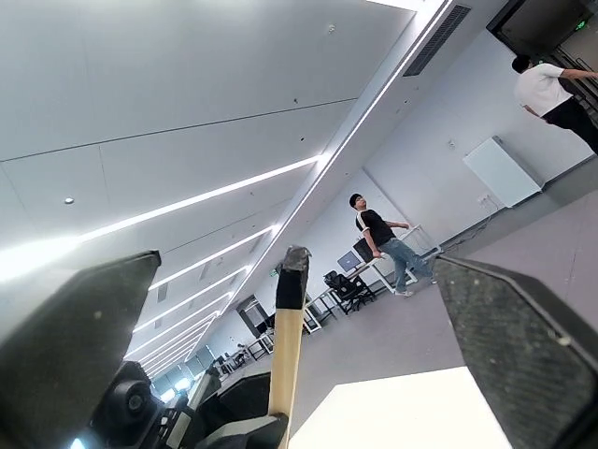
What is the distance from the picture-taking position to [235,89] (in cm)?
237.6

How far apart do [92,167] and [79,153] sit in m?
0.159

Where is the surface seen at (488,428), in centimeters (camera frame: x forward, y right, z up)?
(35.6, 24.0, -23.7)

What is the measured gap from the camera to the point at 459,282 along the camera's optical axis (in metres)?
0.078

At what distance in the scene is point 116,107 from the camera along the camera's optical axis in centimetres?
192.3

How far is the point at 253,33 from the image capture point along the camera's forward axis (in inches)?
81.70

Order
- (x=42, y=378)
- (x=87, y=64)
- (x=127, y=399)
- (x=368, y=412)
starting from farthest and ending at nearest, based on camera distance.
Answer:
(x=87, y=64), (x=368, y=412), (x=127, y=399), (x=42, y=378)

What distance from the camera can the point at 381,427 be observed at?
0.517 metres

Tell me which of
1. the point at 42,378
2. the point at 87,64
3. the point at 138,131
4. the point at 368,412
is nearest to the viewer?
the point at 42,378

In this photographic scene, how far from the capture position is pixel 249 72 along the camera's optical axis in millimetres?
2321

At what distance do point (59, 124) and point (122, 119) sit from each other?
37.5 centimetres

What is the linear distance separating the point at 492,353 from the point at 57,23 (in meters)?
2.147

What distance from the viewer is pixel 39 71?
4.957ft

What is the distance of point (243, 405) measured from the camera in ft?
0.726

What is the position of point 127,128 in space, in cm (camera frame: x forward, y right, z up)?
(209.9, -125.9, 82.8)

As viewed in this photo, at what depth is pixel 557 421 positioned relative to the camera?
0.155 ft

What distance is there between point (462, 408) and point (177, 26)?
7.481 ft

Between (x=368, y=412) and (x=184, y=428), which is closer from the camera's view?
(x=184, y=428)

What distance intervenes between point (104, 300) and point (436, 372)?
0.626 m

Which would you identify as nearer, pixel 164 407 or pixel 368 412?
pixel 164 407

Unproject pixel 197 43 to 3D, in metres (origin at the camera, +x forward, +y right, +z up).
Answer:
(1.899, -0.672, 1.318)

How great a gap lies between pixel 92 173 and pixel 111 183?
19.2cm

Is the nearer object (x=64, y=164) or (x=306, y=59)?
(x=64, y=164)
